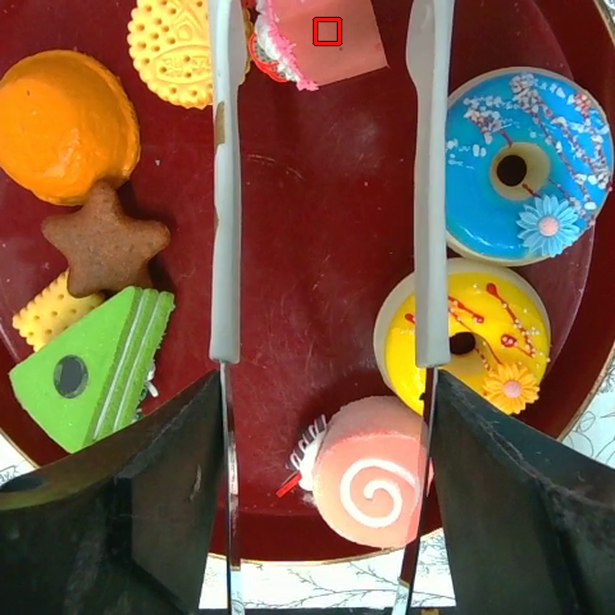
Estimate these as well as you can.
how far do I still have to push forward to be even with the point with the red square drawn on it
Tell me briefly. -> 103 mm more.
